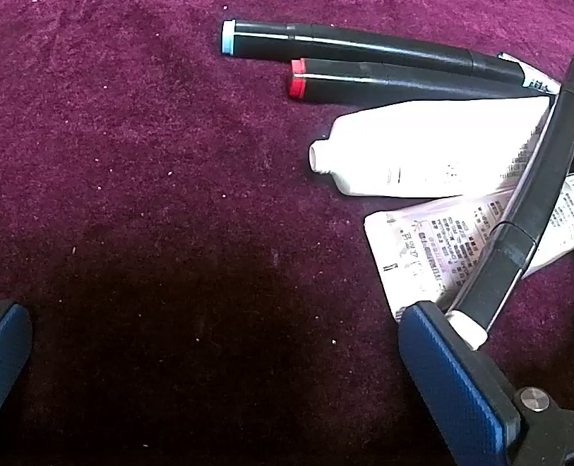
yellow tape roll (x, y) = Not in view.
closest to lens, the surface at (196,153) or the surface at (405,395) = The surface at (405,395).
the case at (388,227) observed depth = Not found.
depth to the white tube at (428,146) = 14 cm.
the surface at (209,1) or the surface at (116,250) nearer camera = The surface at (116,250).
